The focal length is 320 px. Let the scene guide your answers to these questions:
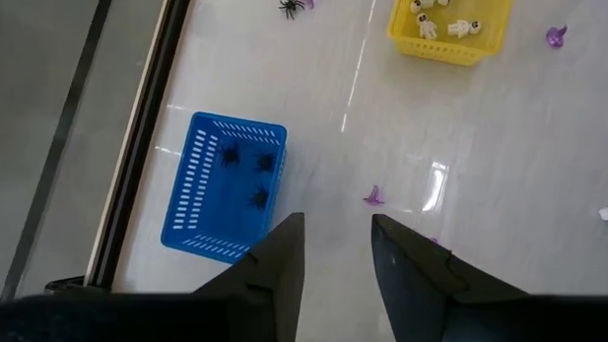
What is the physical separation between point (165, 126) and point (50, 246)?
1.409 metres

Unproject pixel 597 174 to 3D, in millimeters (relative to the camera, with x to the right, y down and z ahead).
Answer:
(310, 4, 327)

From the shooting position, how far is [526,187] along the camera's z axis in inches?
13.33

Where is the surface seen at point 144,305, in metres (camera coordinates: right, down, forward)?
(-0.018, 0.015, 0.035)

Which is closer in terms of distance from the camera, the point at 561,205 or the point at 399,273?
the point at 399,273

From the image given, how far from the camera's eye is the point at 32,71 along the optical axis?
5.181 ft

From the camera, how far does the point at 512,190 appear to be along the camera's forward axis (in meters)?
0.341

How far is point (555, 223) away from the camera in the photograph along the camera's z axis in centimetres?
32.9

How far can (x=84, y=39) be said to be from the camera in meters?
1.542

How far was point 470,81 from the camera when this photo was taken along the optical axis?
1.194 ft

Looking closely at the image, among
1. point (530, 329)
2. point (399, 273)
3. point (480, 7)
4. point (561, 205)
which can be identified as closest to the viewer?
point (530, 329)

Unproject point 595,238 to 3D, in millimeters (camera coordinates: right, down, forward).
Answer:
(301, 69, 320)

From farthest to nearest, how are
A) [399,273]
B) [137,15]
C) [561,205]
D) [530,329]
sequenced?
[137,15]
[561,205]
[399,273]
[530,329]

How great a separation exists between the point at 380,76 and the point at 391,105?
4.0 centimetres

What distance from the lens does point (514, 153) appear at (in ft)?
1.132

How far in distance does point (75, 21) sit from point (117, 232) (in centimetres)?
166.2

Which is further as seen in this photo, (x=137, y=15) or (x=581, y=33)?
(x=137, y=15)

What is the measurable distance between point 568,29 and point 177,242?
0.496 m

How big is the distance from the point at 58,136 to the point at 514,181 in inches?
70.86

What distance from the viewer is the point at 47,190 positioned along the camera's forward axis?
146.1cm

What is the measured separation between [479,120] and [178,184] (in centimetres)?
34.5

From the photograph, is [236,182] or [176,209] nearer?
[176,209]

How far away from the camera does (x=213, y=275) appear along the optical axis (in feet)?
1.291
